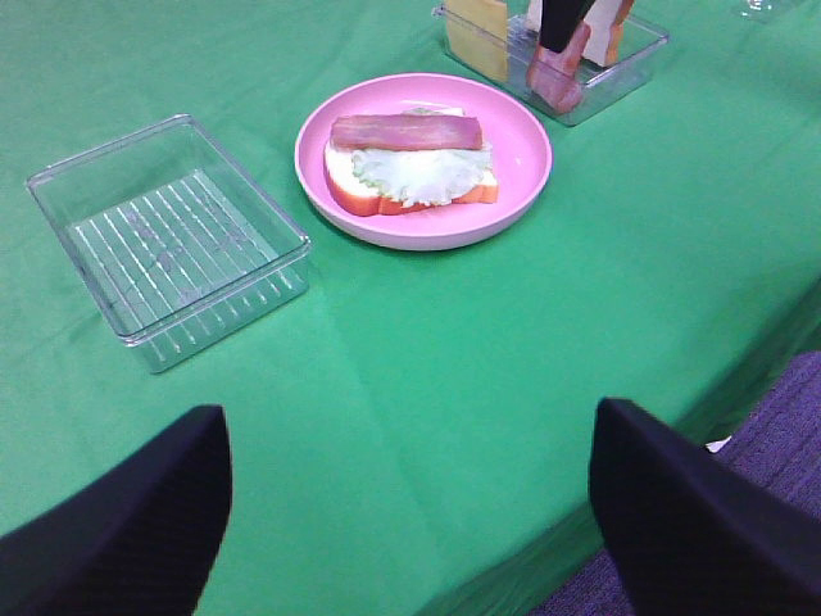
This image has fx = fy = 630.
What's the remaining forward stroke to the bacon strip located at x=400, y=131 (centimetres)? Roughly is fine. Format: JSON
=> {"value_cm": 44}
